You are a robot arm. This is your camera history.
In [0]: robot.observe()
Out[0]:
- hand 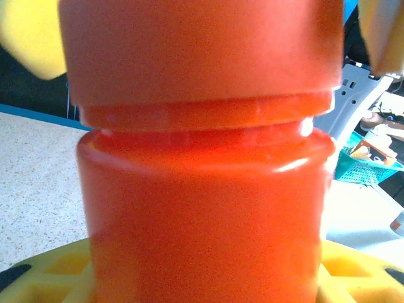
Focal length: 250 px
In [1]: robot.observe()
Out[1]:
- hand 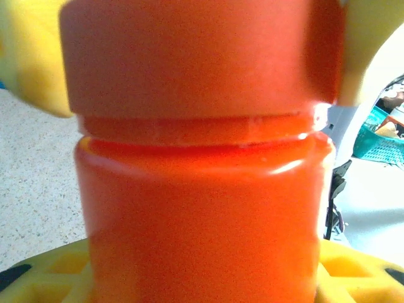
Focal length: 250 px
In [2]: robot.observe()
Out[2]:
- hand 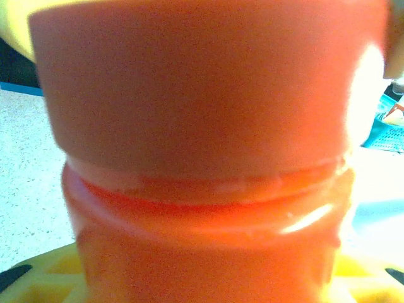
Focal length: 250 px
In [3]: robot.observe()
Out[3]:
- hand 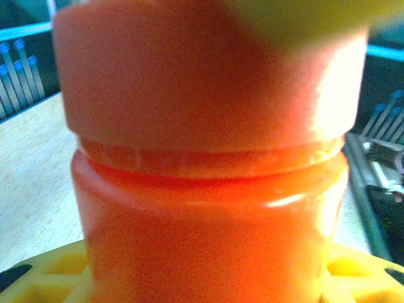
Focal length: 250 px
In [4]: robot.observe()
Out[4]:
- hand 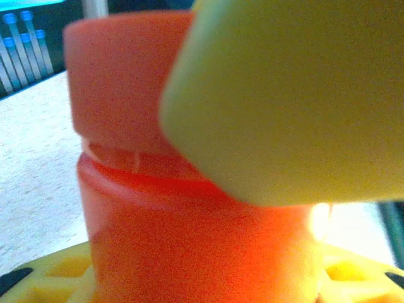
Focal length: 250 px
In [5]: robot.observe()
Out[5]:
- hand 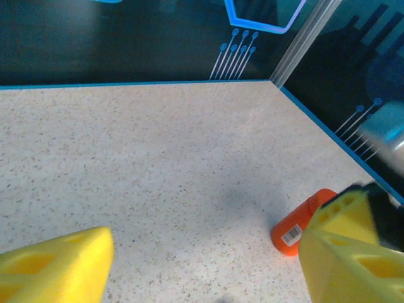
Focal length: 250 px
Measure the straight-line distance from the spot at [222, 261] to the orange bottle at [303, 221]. around 119 millimetres
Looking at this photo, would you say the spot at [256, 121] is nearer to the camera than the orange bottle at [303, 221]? no
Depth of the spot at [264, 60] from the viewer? around 733 millimetres
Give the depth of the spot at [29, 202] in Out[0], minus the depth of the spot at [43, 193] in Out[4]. 76 millimetres
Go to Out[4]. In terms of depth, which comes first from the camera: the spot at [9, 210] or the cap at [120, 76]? the cap at [120, 76]
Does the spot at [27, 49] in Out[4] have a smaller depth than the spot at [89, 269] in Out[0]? no
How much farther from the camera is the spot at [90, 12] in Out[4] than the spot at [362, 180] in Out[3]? 143 millimetres
